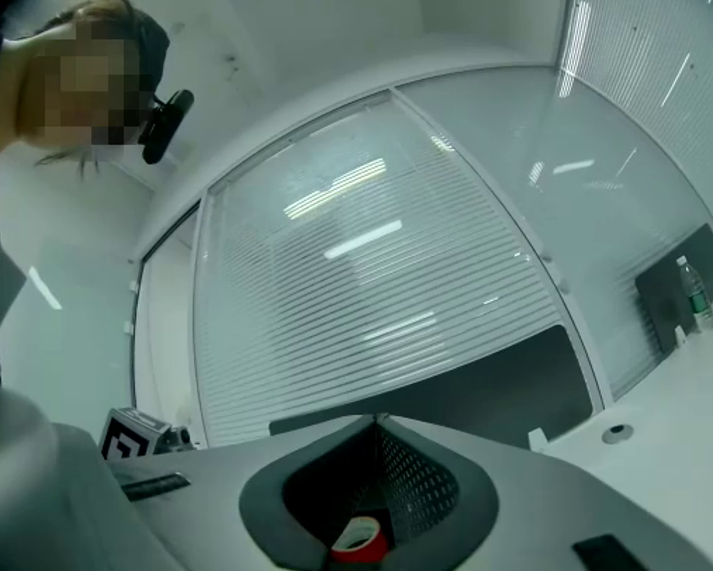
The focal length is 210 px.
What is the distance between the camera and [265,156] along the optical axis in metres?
1.090

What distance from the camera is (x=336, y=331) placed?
1.847 feet

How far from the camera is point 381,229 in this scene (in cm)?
63.3

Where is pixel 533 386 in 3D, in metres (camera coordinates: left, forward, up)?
(-0.370, 0.326, -0.206)

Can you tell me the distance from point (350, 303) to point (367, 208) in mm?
321

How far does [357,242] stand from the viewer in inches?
25.43

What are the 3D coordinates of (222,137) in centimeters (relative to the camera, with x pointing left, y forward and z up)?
(111.2, 145.7, 123.3)

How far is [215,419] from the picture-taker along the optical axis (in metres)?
0.602

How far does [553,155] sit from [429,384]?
34.48 inches

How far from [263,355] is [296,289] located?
0.230 m

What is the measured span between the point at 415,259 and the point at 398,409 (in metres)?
0.381

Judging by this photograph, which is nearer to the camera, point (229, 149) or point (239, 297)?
point (239, 297)

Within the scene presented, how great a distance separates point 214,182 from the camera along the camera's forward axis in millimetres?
1128

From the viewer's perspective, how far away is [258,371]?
1.980 feet

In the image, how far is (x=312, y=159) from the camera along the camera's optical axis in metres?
0.908

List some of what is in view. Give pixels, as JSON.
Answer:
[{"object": "tape roll", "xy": [357, 537]}]

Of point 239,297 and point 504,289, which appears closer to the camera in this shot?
point 504,289

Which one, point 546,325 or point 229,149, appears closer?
point 546,325
